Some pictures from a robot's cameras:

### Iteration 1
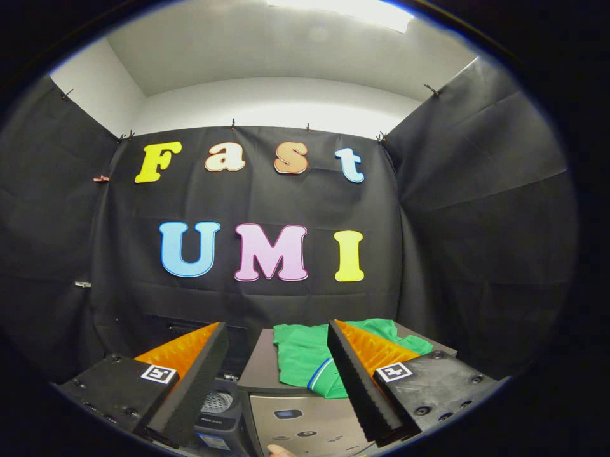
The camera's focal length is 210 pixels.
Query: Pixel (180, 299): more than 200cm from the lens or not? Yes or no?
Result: No
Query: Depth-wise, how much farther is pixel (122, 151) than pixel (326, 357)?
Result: 60.7cm

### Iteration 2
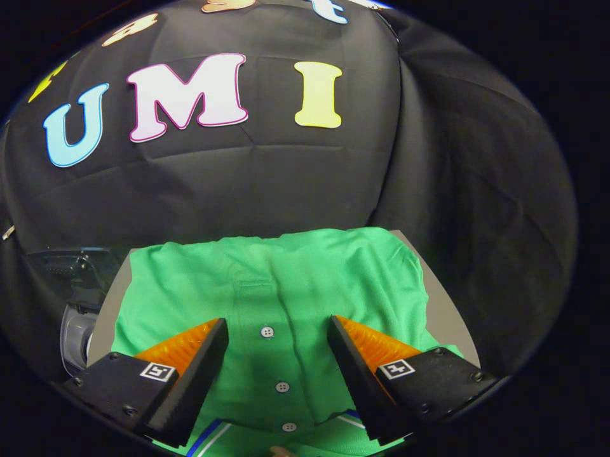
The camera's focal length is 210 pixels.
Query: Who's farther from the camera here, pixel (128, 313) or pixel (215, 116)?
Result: Pixel (215, 116)
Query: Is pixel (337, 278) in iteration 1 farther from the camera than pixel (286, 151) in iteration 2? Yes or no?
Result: Yes
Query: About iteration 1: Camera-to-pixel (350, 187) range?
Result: 121.7cm

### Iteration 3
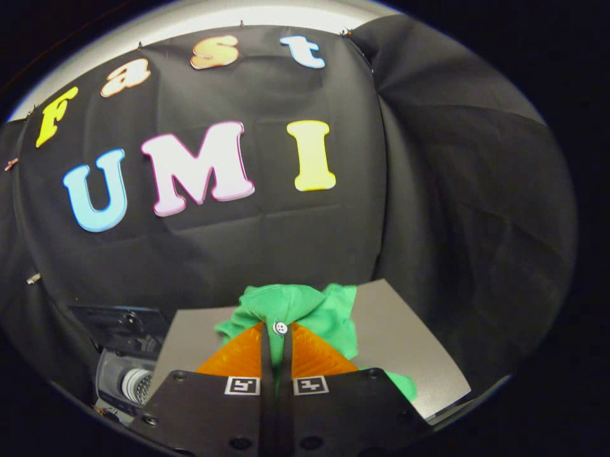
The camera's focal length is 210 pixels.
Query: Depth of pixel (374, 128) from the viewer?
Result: 76.9cm
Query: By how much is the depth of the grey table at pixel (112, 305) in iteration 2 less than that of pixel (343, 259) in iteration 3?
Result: 74.6cm

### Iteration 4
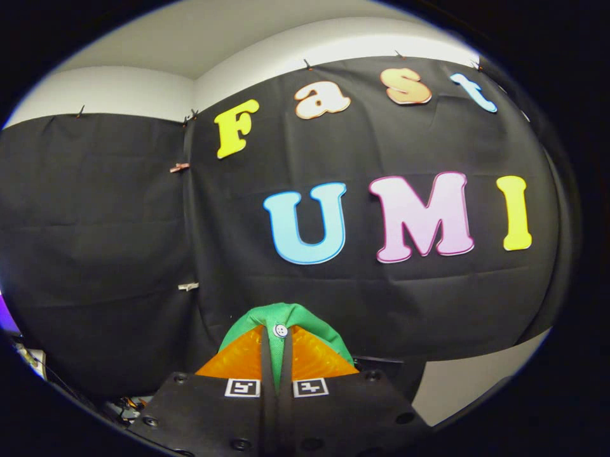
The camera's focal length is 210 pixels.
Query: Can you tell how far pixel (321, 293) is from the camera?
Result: 73.4cm
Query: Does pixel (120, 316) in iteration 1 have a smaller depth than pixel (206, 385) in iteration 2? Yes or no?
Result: No

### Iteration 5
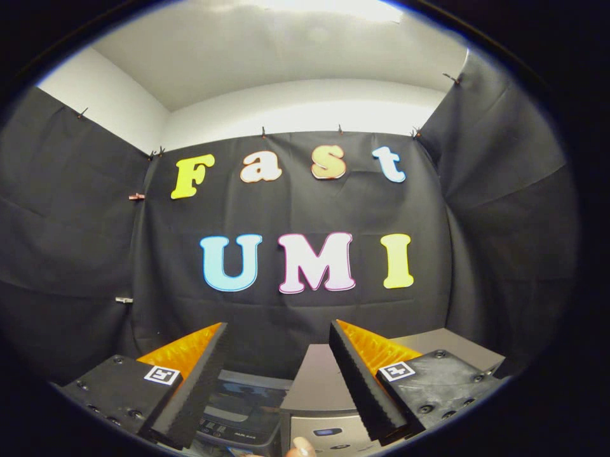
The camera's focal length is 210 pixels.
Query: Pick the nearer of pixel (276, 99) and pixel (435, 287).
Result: Pixel (435, 287)
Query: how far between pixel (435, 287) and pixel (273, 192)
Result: 103.8cm
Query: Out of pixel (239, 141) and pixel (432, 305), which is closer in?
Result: Pixel (432, 305)
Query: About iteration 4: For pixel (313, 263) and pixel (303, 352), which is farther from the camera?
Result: Pixel (313, 263)
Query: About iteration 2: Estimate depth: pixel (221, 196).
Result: 61.8cm
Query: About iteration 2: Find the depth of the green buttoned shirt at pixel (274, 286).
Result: 17.3cm
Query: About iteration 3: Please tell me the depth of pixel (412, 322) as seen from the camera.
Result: 23.9cm
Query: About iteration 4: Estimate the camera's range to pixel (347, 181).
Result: 71.2cm
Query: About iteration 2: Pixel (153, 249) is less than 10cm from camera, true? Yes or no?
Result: No
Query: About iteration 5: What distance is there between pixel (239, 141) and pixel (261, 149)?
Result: 19.2cm
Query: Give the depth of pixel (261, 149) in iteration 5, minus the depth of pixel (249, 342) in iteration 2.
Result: 106.7cm
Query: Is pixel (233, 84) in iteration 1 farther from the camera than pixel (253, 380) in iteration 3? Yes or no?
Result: Yes
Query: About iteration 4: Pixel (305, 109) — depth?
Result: 76.4cm
